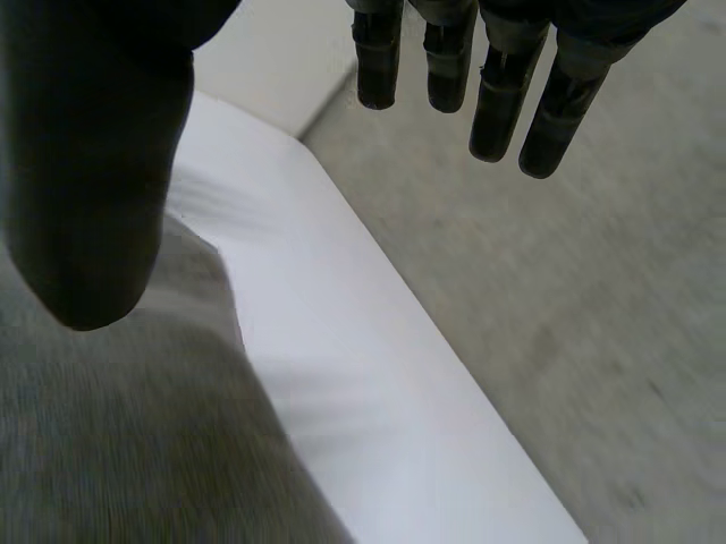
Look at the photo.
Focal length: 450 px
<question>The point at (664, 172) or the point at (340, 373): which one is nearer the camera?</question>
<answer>The point at (340, 373).</answer>
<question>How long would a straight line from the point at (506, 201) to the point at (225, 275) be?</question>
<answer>~0.415 m.</answer>
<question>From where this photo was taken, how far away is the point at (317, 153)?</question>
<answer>~0.873 m.</answer>
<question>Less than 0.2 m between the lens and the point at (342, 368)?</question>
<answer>No.</answer>
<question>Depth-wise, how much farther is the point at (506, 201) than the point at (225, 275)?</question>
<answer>~0.241 m.</answer>
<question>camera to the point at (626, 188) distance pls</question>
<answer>~0.537 m.</answer>
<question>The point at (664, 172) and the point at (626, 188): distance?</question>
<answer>~0.041 m.</answer>
